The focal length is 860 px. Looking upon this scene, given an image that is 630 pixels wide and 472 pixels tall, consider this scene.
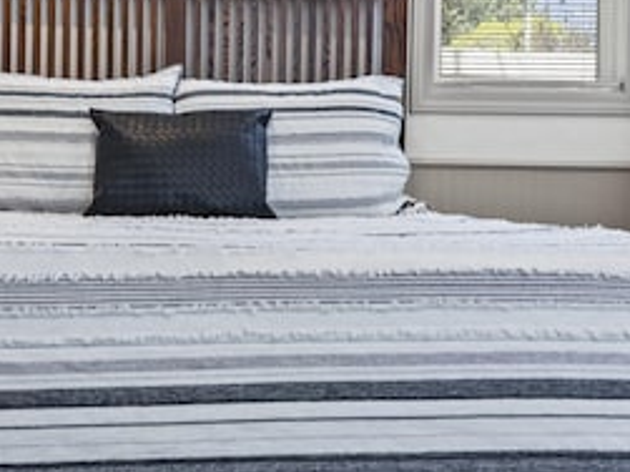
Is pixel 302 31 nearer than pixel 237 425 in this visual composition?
No

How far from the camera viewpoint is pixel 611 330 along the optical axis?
853 mm

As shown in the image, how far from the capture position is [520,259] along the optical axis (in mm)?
881

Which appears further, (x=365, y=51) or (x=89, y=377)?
(x=365, y=51)

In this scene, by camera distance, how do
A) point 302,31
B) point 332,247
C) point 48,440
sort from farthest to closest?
point 302,31 > point 332,247 > point 48,440

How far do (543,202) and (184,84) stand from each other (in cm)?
120

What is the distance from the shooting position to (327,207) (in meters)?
2.08

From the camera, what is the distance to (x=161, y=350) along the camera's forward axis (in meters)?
0.76

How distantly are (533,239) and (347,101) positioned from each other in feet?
3.94

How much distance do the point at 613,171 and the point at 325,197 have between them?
1.14m

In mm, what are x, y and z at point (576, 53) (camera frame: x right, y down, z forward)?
(802, -574, 2803)

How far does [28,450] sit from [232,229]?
19.7 inches

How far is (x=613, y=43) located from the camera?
9.23ft

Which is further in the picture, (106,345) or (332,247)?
(332,247)

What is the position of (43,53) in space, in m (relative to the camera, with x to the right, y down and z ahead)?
(-0.77, -0.51, 2.32)

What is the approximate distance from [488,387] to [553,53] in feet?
7.12

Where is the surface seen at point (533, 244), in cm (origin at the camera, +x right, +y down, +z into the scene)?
(23, 1, 97)

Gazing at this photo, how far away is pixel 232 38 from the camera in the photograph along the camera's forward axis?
95.2 inches

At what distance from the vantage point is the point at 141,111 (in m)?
2.06

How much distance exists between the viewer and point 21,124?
202cm

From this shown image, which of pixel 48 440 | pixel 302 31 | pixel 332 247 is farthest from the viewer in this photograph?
pixel 302 31

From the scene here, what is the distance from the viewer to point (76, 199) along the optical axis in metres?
1.98

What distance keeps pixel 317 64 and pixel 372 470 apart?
183 cm
